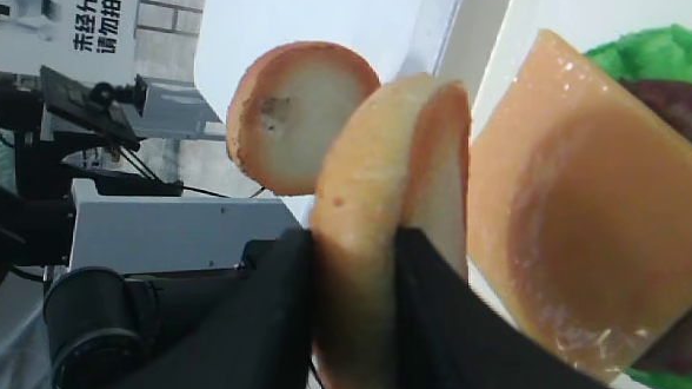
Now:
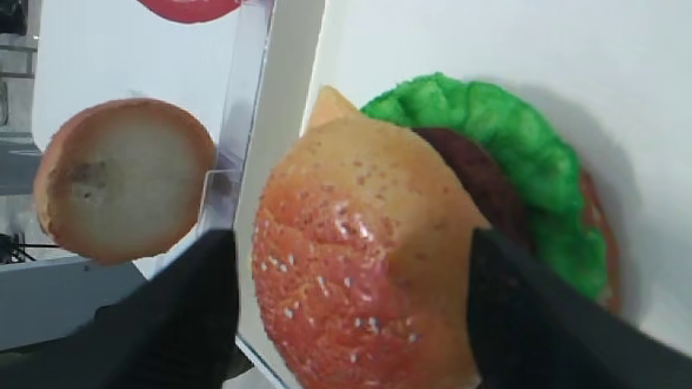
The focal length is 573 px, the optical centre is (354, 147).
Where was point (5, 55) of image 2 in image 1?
[152, 11]
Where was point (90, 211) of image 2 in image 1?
[271, 143]
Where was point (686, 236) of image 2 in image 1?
out of view
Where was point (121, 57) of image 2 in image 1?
[290, 8]
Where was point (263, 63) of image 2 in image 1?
[454, 12]
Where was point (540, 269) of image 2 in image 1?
on the gripper
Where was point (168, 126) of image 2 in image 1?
[346, 71]
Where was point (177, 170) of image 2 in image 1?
[348, 114]
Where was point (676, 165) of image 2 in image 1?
out of view
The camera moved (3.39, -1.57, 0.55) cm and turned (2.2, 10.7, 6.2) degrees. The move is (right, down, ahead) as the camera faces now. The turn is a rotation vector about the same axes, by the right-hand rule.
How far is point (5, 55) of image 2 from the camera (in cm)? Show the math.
Same point in image 1: (152, 11)
Lens distortion: small
Corrected for the turn = (152, 11) rotated by (-2.2, -10.7, -6.2) degrees = (10, 53)
Parallax in x = 10 − 5 = 5 px, too small to triangulate
Depth by eye ≈ 315.0 cm
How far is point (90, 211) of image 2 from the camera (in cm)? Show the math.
Same point in image 1: (271, 143)
Lens distortion: small
Corrected for the turn = (271, 143) rotated by (-2.2, -10.7, -6.2) degrees = (159, 181)
Parallax in x = 159 − 90 = 69 px
Pixels from centre = 159 − 354 = -195 px
Depth = (focal length × move right − pixels from centre × move ahead) ÷ parallax = (573 × 3.39 − (-195) × 0.55) ÷ 69 = (1942.47 − (-107.25)) ÷ 69 = 2049.72 ÷ 69 = 29.7 cm
